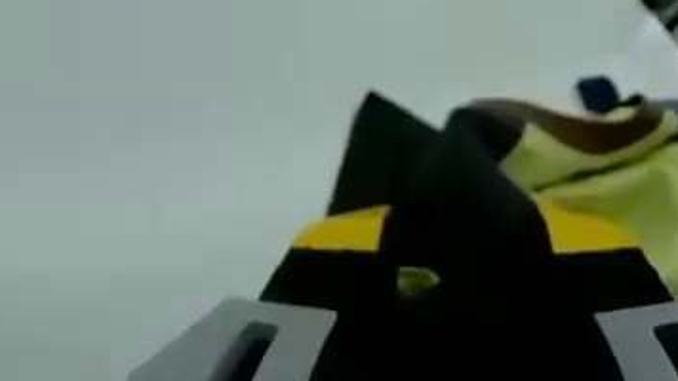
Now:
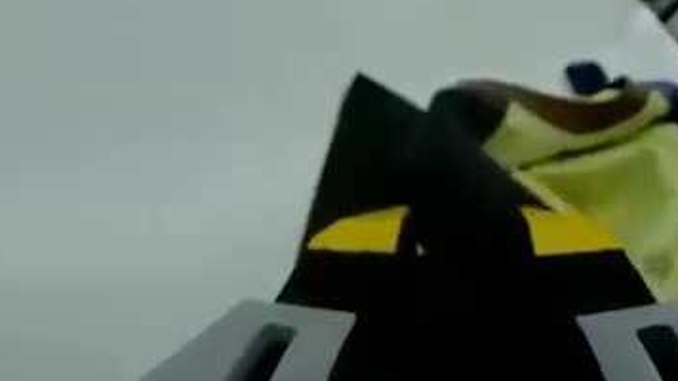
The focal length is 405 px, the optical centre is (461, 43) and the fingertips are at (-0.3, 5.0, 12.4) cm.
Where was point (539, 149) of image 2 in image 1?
[555, 170]
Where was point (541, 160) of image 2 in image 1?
[556, 182]
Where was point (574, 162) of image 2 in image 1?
[588, 184]
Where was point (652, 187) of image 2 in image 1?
[665, 210]
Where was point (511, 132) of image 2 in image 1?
[527, 152]
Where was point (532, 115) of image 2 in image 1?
[547, 135]
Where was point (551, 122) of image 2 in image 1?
[566, 143]
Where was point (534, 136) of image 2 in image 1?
[549, 156]
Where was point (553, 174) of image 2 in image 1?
[567, 196]
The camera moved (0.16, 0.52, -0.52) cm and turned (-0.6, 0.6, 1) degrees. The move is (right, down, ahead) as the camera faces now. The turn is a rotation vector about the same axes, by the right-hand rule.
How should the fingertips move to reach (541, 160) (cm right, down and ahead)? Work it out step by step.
Match in image 1: (556, 182)
Lens distortion: small
Without the rotation = (556, 182) rotated by (0.6, -0.6, -1) degrees = (554, 175)
Disparity in y = 175 - 160 = 15 px
Pixels from centre = 175 - 43 = 132 px
Depth = (focal length * move down - pixels from centre * move ahead) / disparity = (405 * 0.52 - 132 * (-0.52)) / 15 = (210.6 - (-68.64)) / 15 = 279.24 / 15 = 18.6 cm
Right of the camera ≈ 3.9 cm
Down from the camera ≈ 5.7 cm
From the fingertips = (right, down, depth) - fingertips = (3.9, 5.7, 18.6) - (-0.3, 5.0, 12.4) = (4.2, 0.7, 6.2) cm
If I closed now, would that point be between the fingertips? no
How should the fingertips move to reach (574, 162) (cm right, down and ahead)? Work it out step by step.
Match in image 1: (588, 184)
Lens distortion: too large to triangulate
Estimated depth ≈ 18.8 cm
Right of the camera ≈ 5.5 cm
Down from the camera ≈ 5.9 cm
From the fingertips = (right, down, depth) - fingertips = (5.5, 5.9, 18.8) - (-0.3, 5.0, 12.4) = (5.8, 0.9, 6.4) cm
If I closed now, would that point be between the fingertips? no
